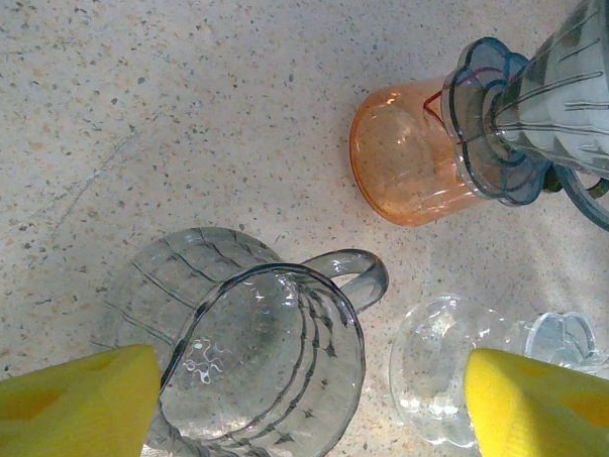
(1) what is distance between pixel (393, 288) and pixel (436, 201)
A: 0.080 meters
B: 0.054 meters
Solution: A
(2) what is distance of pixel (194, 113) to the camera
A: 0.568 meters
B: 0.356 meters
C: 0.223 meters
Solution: C
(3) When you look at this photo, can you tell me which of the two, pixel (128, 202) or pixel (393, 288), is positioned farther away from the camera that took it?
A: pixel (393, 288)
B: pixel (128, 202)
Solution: A
